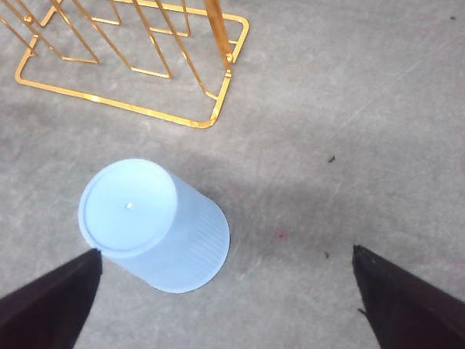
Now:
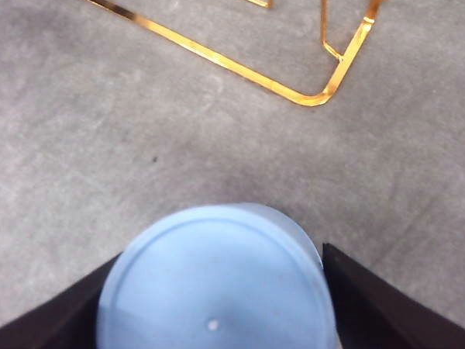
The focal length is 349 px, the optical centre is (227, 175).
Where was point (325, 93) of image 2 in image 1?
[211, 119]
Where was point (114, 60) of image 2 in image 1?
[79, 124]
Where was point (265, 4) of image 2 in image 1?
[168, 76]
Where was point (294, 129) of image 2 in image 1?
[196, 143]
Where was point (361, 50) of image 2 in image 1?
[227, 92]
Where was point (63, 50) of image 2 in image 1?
[44, 124]
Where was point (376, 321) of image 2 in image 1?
on the gripper
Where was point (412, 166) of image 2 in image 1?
[266, 150]
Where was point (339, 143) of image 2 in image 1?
[224, 145]
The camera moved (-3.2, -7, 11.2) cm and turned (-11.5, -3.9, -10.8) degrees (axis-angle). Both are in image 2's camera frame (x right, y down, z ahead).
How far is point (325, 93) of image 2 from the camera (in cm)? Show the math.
Match in image 1: (211, 119)
Lens distortion: small
With the camera's turn undone = (211, 119) rotated by (11.5, 3.9, 10.8) degrees = (253, 44)
Shift in x = 253 − 325 = -72 px
Pixels from centre = 253 − 227 = 26 px
Depth = (focal length × move right − pixels from centre × move ahead) / shift = (349 × (-3.2) − 26 × 11.2) / (-72) = (-1116.8 − 291.2) / (-72) = -1408 / (-72) = 19.6 cm
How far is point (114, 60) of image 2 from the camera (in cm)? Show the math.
Match in image 1: (79, 124)
Lens distortion: small
With the camera's turn undone = (79, 124) rotated by (11.5, 3.9, 10.8) degrees = (118, 26)
Shift in y = 26 − 60 = -34 px
Pixels from centre = 26 − 175 = -149 px
Depth = (focal length × move down − pixels from centre × move ahead) / shift = (349 × (-7) − (-149) × 11.2) / (-34) = (-2443 − (-1668.8)) / (-34) = -774.2 / (-34) = 22.8 cm
